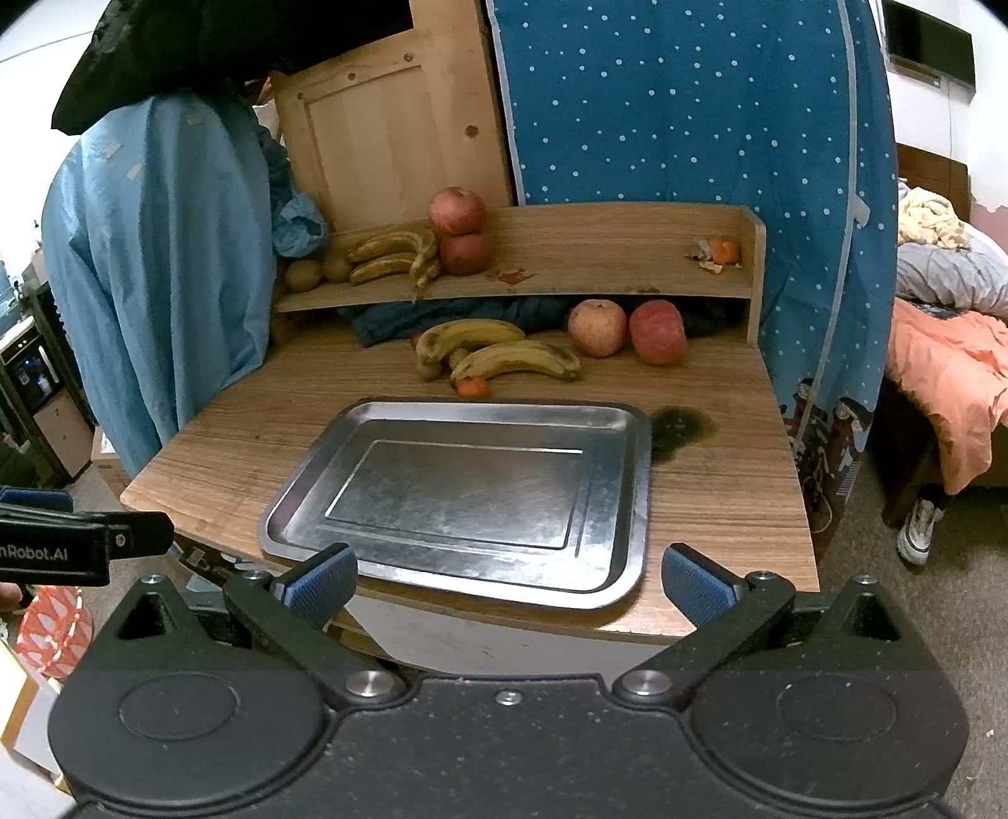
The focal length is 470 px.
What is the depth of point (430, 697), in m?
0.053
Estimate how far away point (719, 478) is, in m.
0.362
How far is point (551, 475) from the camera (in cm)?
39.5
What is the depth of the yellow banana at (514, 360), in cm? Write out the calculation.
Real size ~ 12.5 cm
Edges: (458, 363), (578, 358)
Size in the image = sqrt((578 - 458)**2 + (363 - 358)**2) = 120 px
Distance = focal length * real size / size in the image = 470 * 12.5 / 120 = 49.0 cm
